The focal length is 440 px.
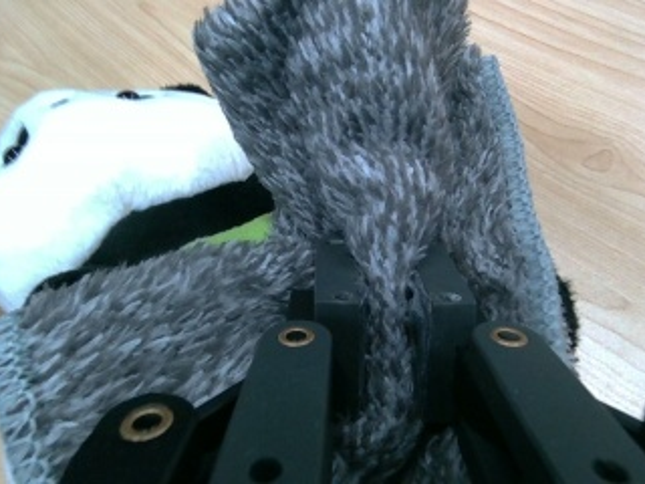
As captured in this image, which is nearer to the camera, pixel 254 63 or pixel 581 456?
pixel 581 456

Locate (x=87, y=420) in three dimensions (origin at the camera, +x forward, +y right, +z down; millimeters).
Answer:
(85, -45, 34)

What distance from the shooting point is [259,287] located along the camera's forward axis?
0.345ft

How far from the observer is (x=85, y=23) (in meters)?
0.358

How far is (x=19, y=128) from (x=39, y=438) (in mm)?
143

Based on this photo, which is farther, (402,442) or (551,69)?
(551,69)

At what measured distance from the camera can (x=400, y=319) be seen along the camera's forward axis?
0.273 feet

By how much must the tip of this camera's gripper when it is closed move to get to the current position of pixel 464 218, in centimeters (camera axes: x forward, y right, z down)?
(-0.7, 2.1, -1.4)

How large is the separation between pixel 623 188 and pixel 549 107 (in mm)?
58

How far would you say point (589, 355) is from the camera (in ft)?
0.592

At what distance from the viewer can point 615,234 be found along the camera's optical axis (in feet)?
0.644

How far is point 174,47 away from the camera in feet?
1.053

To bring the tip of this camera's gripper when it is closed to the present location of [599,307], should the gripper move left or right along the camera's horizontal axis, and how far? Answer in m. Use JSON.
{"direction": "right", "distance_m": 0.109}

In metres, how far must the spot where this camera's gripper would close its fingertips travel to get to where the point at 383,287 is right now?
0.027

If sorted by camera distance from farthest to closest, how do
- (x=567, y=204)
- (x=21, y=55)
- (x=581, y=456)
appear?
(x=21, y=55) > (x=567, y=204) > (x=581, y=456)

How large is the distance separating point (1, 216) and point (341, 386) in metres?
0.153

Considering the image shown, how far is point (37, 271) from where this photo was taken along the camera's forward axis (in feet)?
0.549

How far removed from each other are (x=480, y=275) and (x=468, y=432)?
0.038m

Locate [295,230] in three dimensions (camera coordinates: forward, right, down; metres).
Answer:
(0.108, -0.007, -0.003)

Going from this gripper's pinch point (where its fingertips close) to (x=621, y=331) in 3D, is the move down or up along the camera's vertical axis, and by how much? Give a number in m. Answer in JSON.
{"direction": "down", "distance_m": 0.030}

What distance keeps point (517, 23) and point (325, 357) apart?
0.874 ft

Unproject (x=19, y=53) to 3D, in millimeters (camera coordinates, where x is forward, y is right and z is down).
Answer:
(364, -247, -154)

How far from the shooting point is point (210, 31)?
9.3cm

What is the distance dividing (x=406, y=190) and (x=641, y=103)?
20.5 cm

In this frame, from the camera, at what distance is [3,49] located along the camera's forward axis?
1.219 feet

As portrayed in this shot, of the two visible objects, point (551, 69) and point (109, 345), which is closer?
point (109, 345)

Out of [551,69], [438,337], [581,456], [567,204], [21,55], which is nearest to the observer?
[581,456]
